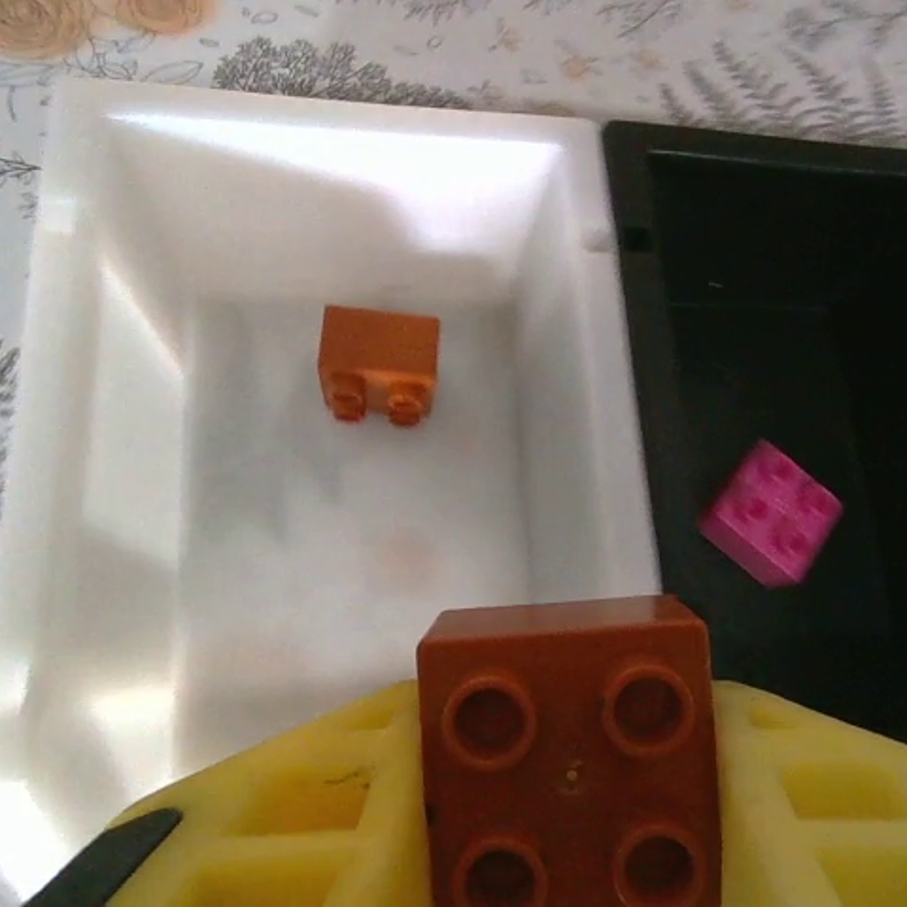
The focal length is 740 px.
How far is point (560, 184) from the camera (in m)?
0.18
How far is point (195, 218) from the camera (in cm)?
18.8
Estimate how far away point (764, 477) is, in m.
0.23
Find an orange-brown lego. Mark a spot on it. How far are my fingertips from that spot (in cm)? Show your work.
Where the fingertips would meet: pixel (578, 724), depth ≈ 9.4 cm
Orange-brown lego: pixel (571, 747), depth ≈ 7.3 cm
Forward = object depth - fingertip depth = 7.3 - 9.4 = -2.1 cm
Right of the fingertips ≈ -0.1 cm
Down from the fingertips ≈ -0.5 cm
Straight-line distance = √(forward² + right² + down²) = √((-2.1)² + (-0.1)² + (-0.5)²) = 2.2 cm
